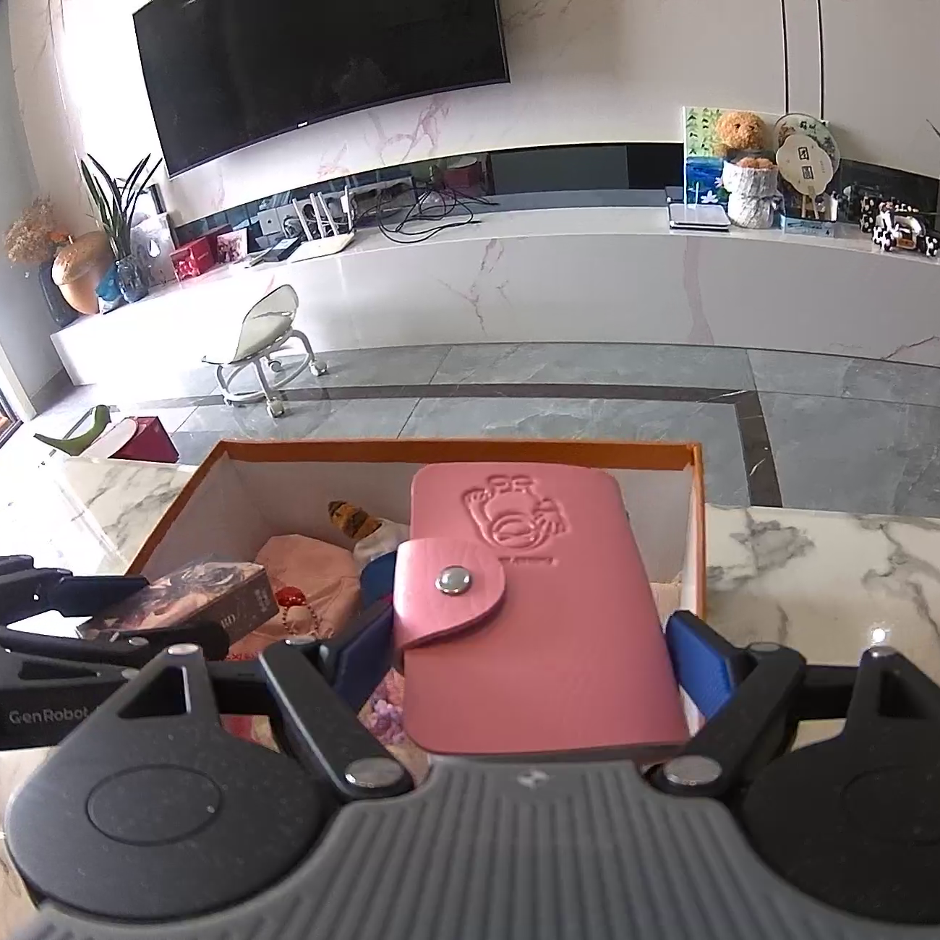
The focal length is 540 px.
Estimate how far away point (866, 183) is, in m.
1.112
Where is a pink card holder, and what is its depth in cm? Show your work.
Position in the image: (530, 638)
Edges: (395, 609), (655, 609)
Size in the image = 655 − 395 = 260 px
Physical size ≈ 6.2 cm
Depth = focal length × physical size ÷ size in the image = 540 × 6.2 ÷ 260 = 12.9 cm
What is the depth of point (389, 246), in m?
1.296
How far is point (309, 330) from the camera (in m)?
1.486
